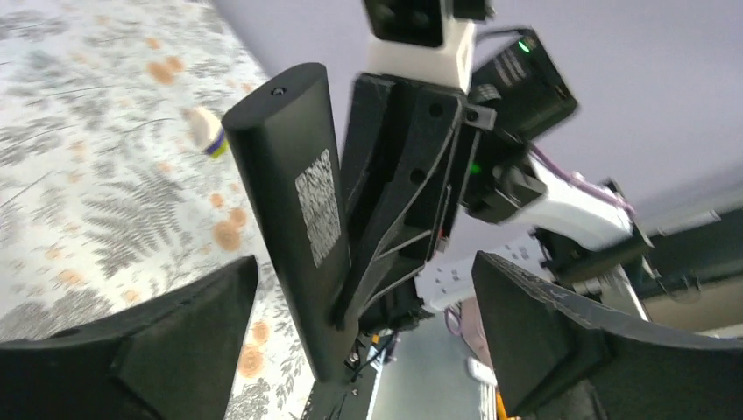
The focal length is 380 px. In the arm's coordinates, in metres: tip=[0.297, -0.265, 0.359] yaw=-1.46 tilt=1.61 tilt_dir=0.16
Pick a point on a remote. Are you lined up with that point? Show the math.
Remote: pixel (297, 210)
Spot straight below the gripper: (340, 275)
Error right in the image ~ -0.044 m
Error up in the image ~ -0.011 m (as if seen from straight overhead; perspective puts the point's pixel above the landing spot)
Image right, in the arm's axes = (cos(yaw), sin(yaw)) = (cos(-1.46), sin(-1.46)) = (0.111, -0.994)
Image up, in the arm's axes = (-sin(yaw), cos(yaw)) = (0.994, 0.111)
Move = error right * image right + error up * image up = -0.044 * (0.111, -0.994) + (-0.011) * (0.994, 0.111) = (-0.016, 0.043) m
Target = tip + move = (0.297, -0.265) + (-0.016, 0.043) = (0.281, -0.222) m
Length of the move = sqrt((-0.016)**2 + 0.043**2) = 0.046 m
Lined up (within 0.02 m)? 0.046 >= 0.02, so no
